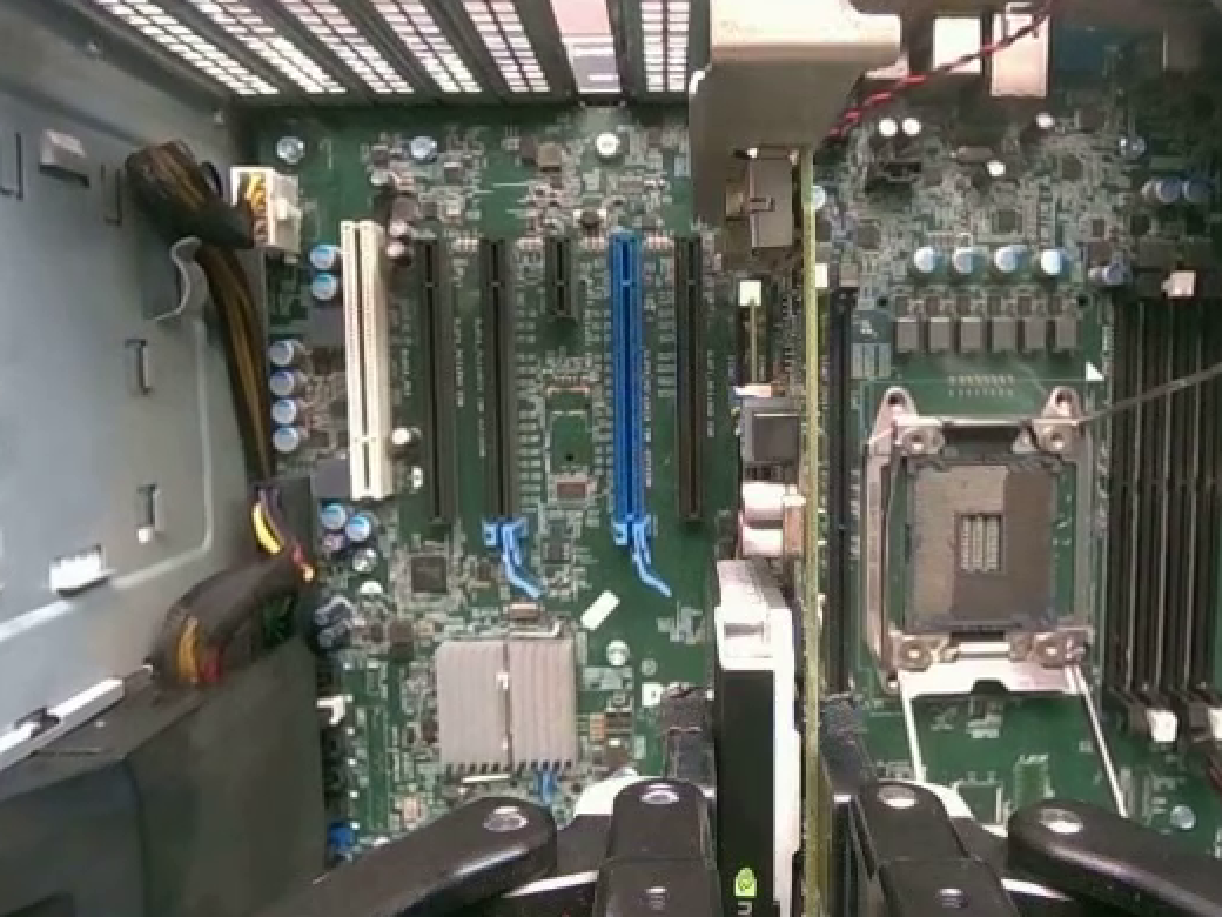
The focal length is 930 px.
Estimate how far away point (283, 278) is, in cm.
29.5
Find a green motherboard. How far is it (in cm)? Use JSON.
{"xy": [546, 462], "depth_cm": 30.2}
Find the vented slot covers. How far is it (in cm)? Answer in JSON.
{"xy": [309, 24], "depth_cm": 22.2}
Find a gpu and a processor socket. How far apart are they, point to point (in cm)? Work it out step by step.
Gpu: pixel (755, 694), depth ≈ 12.5 cm
Processor socket: pixel (978, 546), depth ≈ 30.8 cm
Gap across the image ≈ 8.4 cm
Depth gap = 30.8 − 12.5 = 18.3 cm
Straight-line distance = √(gap across the image² + depth gap²) = √(8.4² + 18.3²) = 20.1 cm
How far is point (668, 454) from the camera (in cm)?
30.1
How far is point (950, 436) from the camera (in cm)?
30.4
